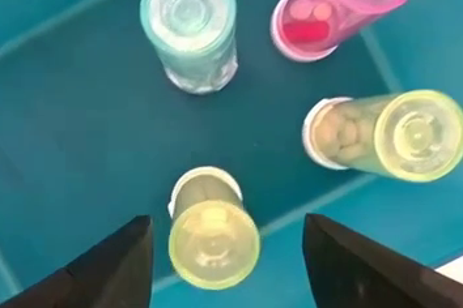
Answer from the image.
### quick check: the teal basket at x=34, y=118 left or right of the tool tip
Left

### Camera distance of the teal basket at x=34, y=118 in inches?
About 6.3 inches

